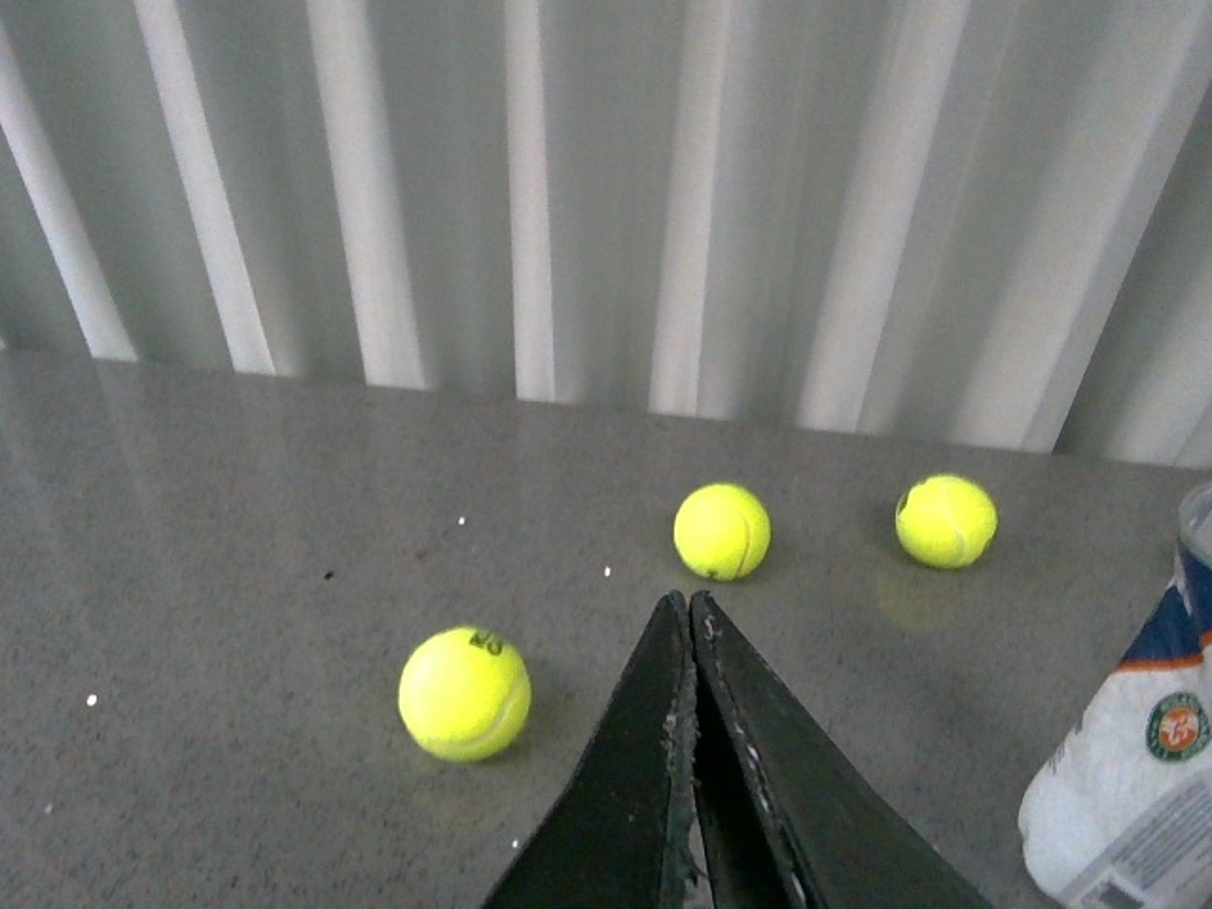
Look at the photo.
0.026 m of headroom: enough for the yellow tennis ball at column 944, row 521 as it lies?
no
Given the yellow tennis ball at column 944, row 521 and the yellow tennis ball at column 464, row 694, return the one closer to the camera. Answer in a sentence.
Of the yellow tennis ball at column 944, row 521 and the yellow tennis ball at column 464, row 694, the shallower in depth is the yellow tennis ball at column 464, row 694.
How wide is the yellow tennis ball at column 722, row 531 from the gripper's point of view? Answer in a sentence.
The breadth of the yellow tennis ball at column 722, row 531 is about 0.064 m.
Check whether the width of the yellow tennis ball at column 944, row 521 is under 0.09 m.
yes
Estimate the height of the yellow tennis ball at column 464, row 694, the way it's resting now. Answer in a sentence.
The yellow tennis ball at column 464, row 694 stands 0.065 m high.
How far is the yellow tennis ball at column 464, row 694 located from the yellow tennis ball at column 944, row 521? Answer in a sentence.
The vector from the yellow tennis ball at column 464, row 694 to the yellow tennis ball at column 944, row 521 has a length of 0.358 m.
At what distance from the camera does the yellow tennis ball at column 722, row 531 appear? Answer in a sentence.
The range from the camera to the yellow tennis ball at column 722, row 531 is 0.503 m.
